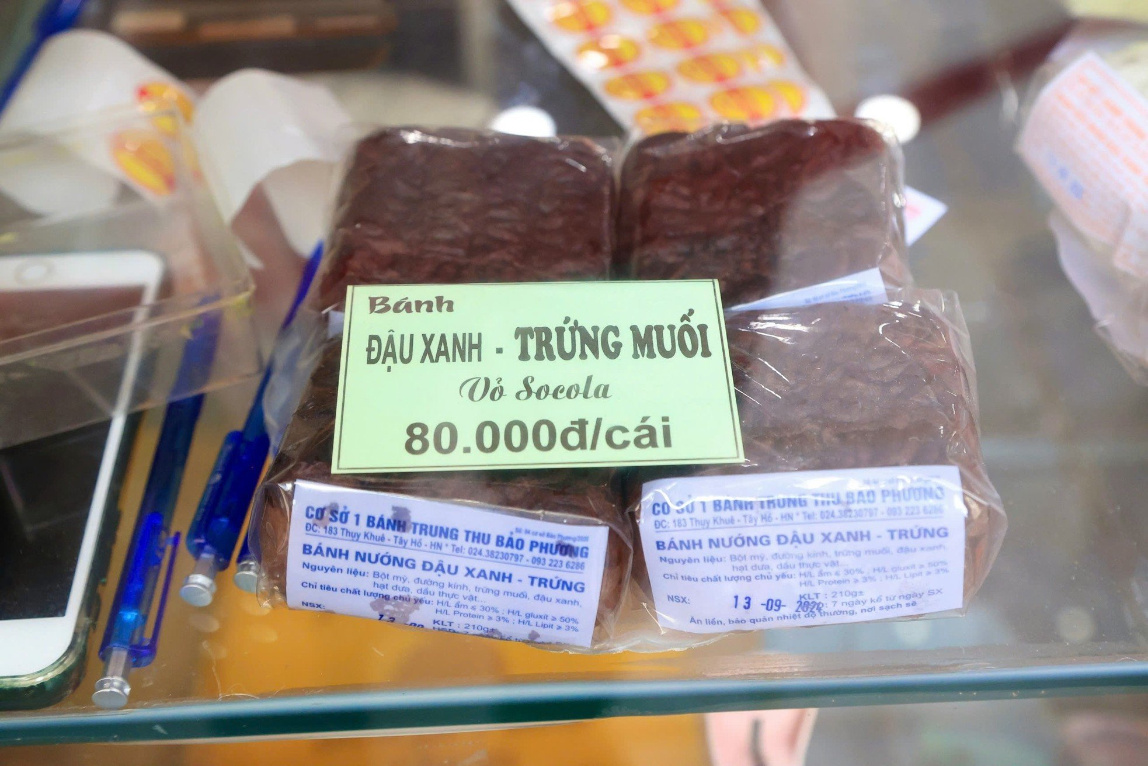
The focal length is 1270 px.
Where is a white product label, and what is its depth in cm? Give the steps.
Location: (443, 566)
Edge pixels: (289, 541), (599, 589)
Span in the image = √((599 − 289)² + (589 − 541)²) = 314 px
Physical span ≈ 6.8 cm
Depth = focal length × physical span / span in the image = 1270 × 6.8 / 314 = 27.5 cm
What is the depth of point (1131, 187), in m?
0.349
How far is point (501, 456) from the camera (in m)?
0.274
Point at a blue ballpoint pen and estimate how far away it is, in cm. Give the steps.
Location: (154, 531)
Edge pixels: (109, 706), (209, 314)
Span in the image = √((209 − 109)² + (706 − 314)²) = 405 px
Physical span ≈ 10.0 cm
Depth = focal length × physical span / span in the image = 1270 × 10.0 / 405 = 31.4 cm
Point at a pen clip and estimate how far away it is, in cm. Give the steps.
Location: (152, 641)
Edge pixels: (141, 666), (178, 533)
Span in the image = √((178 − 141)² + (666 − 533)²) = 138 px
Physical span ≈ 3.3 cm
Depth = focal length × physical span / span in the image = 1270 × 3.3 / 138 = 30.4 cm
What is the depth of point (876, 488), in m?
0.271
